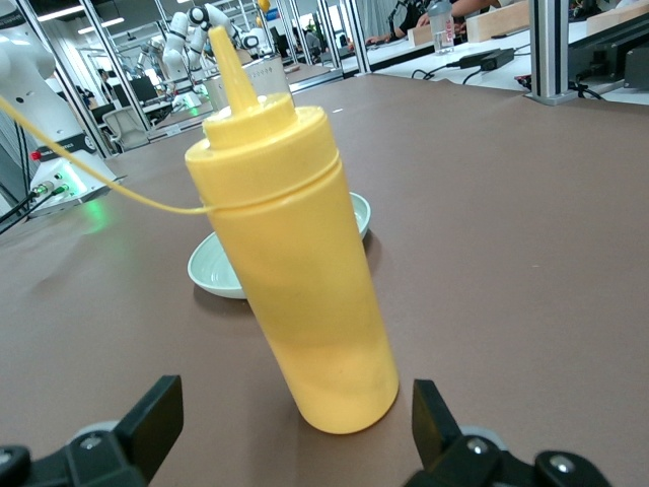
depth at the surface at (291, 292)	17 cm
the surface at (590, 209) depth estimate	34 cm
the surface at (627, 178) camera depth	36 cm
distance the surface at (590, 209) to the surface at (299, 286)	30 cm
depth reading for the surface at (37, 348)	40 cm
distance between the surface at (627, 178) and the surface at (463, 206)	15 cm
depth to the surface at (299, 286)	17 cm
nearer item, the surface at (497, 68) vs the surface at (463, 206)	the surface at (463, 206)
